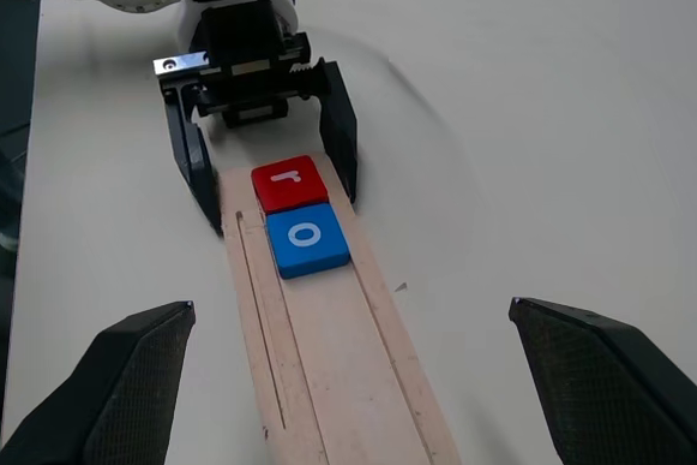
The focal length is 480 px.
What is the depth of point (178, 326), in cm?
9.4
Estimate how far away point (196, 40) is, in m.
0.243
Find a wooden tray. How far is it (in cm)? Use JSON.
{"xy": [356, 433], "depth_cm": 17.0}
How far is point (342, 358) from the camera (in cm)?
18.6
